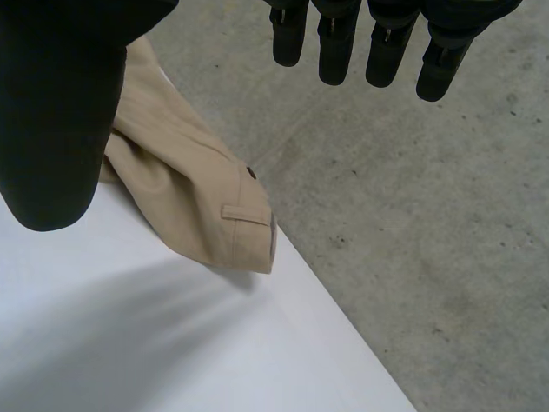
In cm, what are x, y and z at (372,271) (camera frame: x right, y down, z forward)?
(16.3, 10.9, 57.2)

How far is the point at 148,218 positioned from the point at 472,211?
1.486 feet

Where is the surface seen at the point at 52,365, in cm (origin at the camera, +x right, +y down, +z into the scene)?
(-13.8, 9.9, 21.0)

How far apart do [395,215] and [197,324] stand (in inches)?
14.49

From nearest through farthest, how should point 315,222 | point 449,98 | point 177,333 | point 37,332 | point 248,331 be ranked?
1. point 37,332
2. point 177,333
3. point 248,331
4. point 449,98
5. point 315,222

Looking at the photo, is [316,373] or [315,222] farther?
[315,222]

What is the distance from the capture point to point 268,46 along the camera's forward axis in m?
0.636

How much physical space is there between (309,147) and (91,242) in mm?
409

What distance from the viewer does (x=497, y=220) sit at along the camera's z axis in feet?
1.624

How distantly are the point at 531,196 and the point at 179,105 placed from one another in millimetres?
487

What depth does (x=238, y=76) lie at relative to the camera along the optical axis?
66.6cm

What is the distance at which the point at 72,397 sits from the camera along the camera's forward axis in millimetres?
207

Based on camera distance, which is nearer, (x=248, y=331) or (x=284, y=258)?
(x=248, y=331)

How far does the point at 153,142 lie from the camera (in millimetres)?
345

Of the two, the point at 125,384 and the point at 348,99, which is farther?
the point at 348,99

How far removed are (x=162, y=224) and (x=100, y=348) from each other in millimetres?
141

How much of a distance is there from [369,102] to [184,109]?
319 millimetres

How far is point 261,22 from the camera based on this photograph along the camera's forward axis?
0.641 m

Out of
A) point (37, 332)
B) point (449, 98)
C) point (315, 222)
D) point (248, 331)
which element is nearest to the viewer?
point (37, 332)

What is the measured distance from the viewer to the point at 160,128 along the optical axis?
359mm

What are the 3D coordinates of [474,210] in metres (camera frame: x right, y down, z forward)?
(0.297, 0.007, 0.506)

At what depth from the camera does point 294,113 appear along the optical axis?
0.620 m

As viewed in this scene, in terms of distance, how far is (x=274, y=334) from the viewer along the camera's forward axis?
1.295 ft
